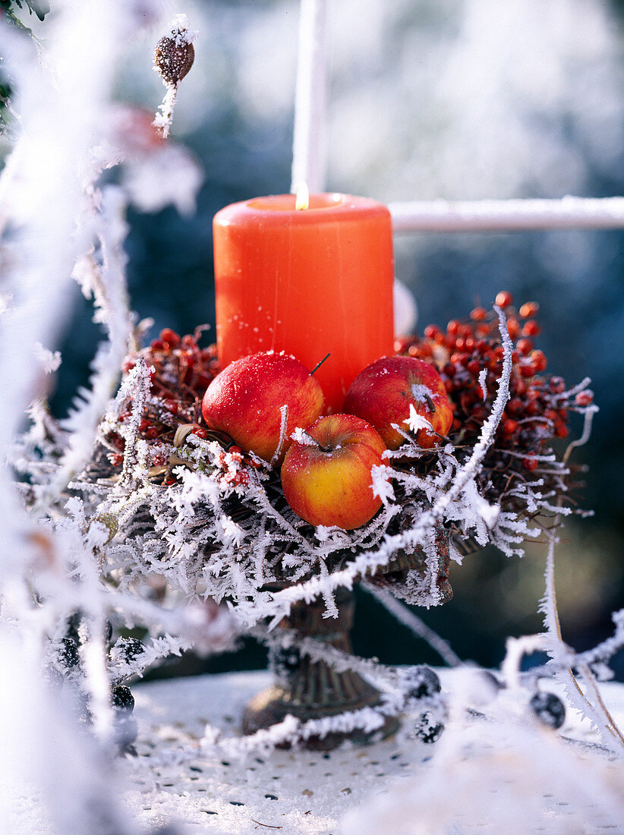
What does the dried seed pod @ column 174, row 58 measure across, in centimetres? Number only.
1.7
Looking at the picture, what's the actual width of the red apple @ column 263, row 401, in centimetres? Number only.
5.5
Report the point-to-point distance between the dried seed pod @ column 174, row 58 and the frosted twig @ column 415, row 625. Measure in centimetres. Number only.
32.0
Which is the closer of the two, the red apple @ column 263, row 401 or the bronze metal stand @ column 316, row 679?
red apple
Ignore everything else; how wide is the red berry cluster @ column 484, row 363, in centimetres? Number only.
7.9
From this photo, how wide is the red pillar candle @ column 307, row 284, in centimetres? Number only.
10.5
